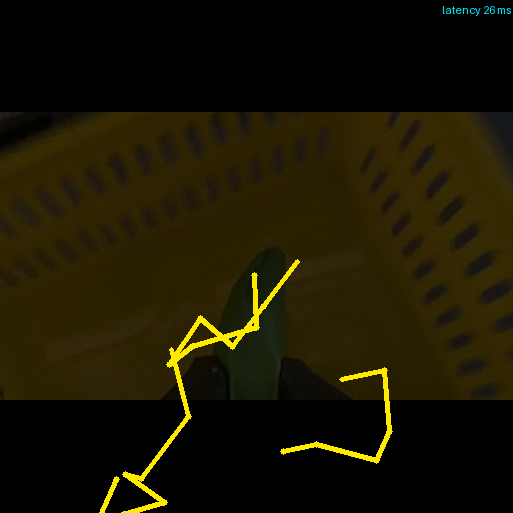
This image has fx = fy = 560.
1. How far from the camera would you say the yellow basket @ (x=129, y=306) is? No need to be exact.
7in
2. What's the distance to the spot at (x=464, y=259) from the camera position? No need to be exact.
5in
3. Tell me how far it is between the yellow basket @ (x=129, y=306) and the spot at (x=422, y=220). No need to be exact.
4in
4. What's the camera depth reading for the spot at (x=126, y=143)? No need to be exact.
5in
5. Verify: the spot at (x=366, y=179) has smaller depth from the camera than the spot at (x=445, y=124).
no
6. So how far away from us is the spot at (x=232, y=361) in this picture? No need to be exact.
4in
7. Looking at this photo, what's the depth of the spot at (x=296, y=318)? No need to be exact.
7in
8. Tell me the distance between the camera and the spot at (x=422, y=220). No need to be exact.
6in
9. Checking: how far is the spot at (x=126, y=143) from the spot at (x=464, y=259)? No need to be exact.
3in
